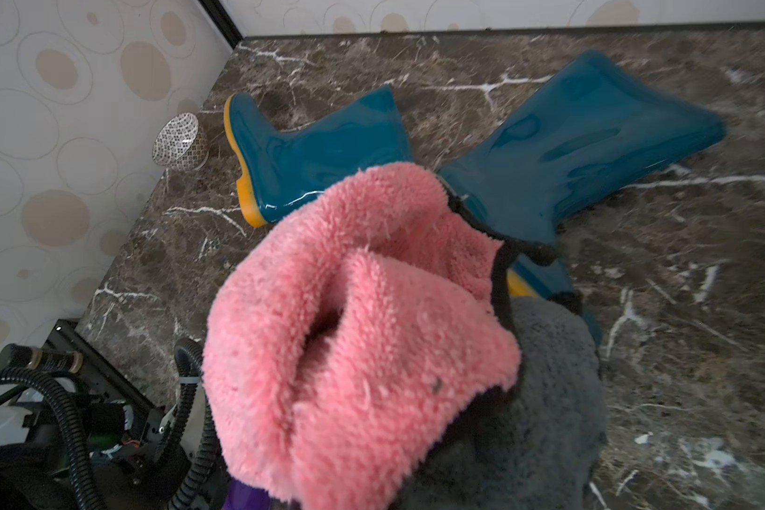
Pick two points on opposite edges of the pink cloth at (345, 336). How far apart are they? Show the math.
Physical span ≈ 5.8 cm
Opposite edges: (255, 249), (443, 431)
Span in the image = √((443 - 255)² + (431 - 249)²) = 262 px
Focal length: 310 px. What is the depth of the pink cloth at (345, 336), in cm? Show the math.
Distance = focal length × physical span / span in the image = 310 × 5.8 / 262 = 6.9 cm
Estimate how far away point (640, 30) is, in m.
0.42
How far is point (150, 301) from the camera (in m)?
0.58
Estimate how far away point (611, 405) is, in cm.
29.9
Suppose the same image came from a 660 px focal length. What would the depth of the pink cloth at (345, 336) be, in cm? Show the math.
Distance = focal length × physical span / span in the image = 660 × 5.8 / 262 = 14.6 cm
